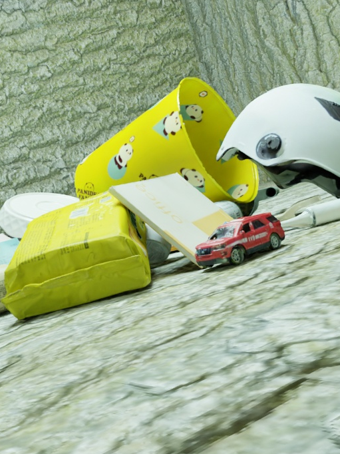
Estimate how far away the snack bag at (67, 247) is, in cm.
73.5
